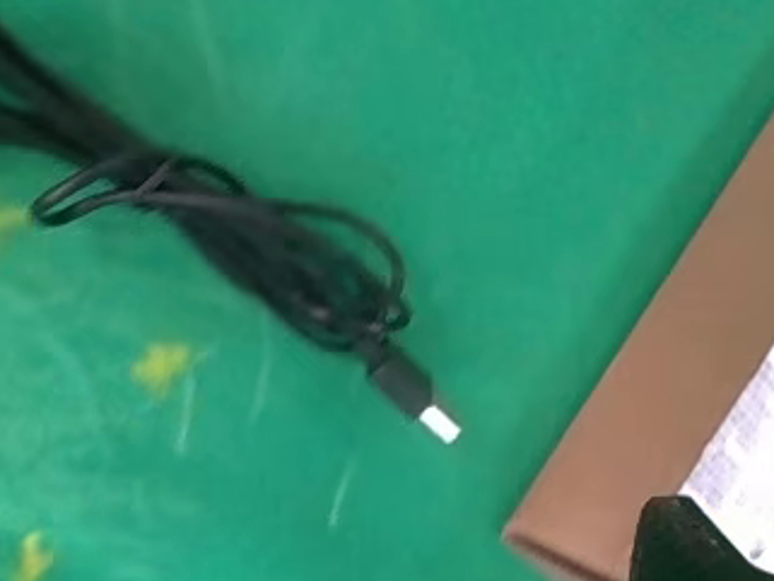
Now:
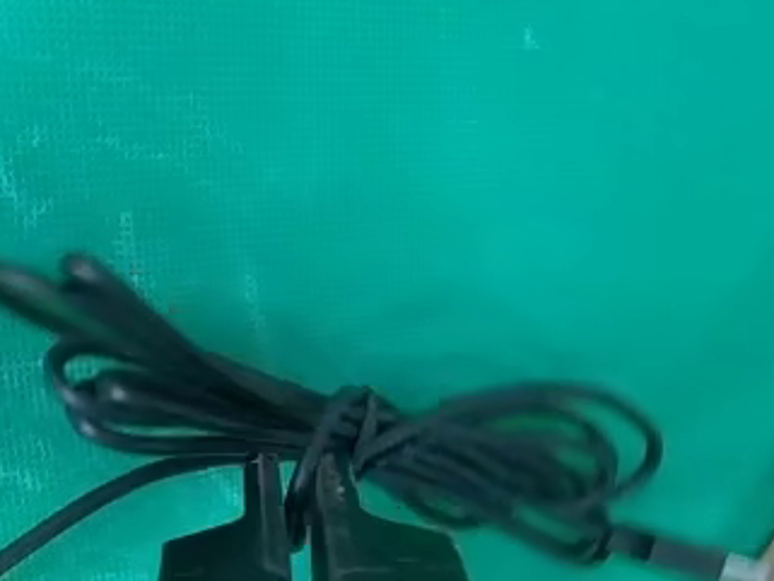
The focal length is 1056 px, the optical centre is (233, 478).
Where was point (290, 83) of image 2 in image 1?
out of view
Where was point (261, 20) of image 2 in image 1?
out of view
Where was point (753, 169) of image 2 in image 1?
out of view
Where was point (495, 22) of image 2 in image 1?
out of view
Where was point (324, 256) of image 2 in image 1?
out of view
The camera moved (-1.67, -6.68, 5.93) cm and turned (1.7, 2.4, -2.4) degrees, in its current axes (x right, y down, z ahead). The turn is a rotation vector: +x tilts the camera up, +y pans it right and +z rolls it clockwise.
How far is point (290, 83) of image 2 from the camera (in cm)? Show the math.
Same point in image 1: out of view, so can't triangulate
Depth by eye: about 16.8 cm
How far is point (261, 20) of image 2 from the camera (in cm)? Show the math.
Same point in image 1: out of view, so can't triangulate
Depth by eye: about 16.2 cm
